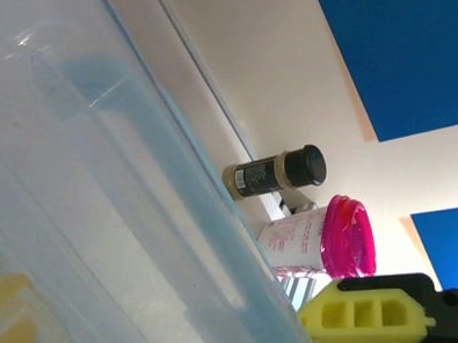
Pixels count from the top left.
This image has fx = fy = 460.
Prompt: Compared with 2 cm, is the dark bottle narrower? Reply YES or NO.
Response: NO

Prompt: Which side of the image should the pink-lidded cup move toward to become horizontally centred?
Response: Left

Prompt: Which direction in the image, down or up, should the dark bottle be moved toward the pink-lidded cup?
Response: Down

